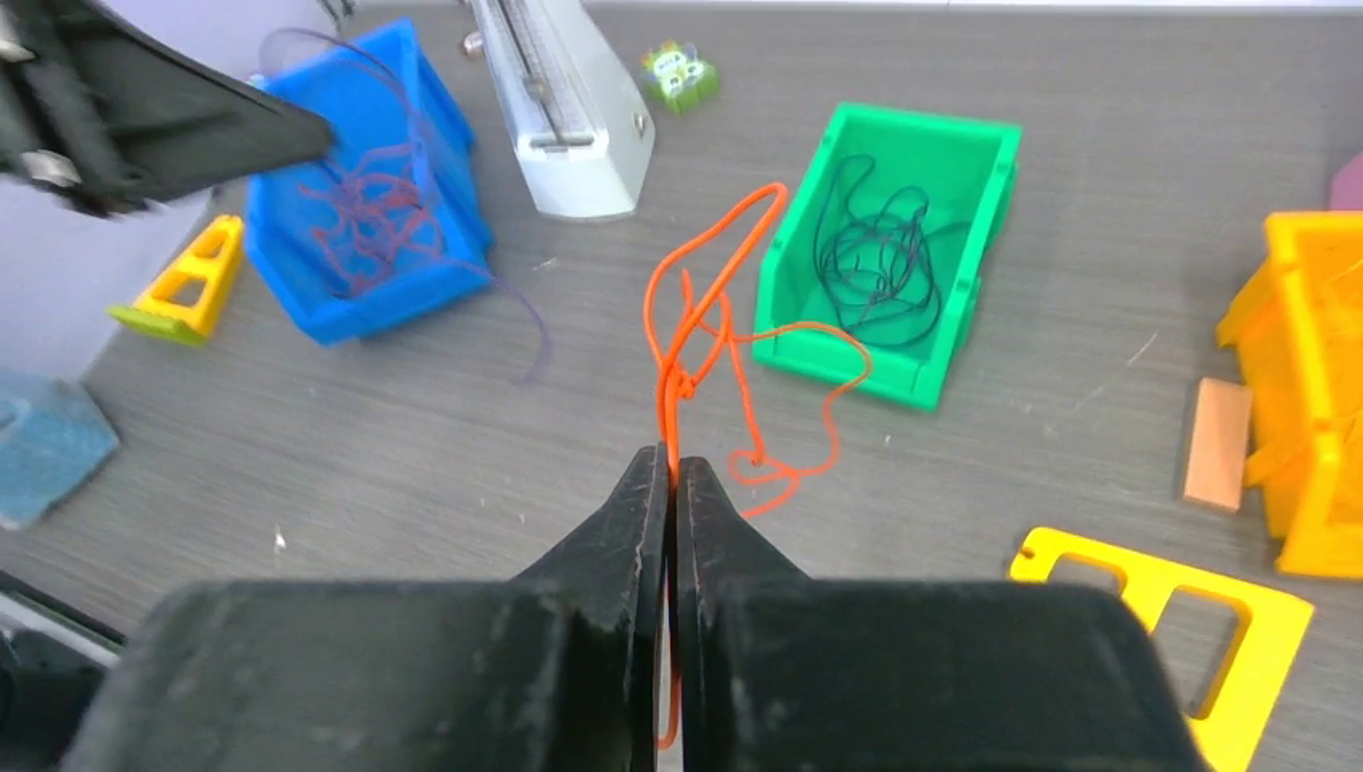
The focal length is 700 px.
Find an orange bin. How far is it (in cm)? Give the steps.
Pixel: (1289, 325)
Edge pixels: (1289, 213), (1289, 573)
Span in the image = 573 - 213 = 360 px
Physical span: about 18.5 cm
Distance = focal length * physical span / span in the image = 700 * 18.5 / 360 = 36.0 cm
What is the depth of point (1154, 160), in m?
0.484
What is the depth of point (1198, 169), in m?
0.473
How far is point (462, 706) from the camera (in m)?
0.031
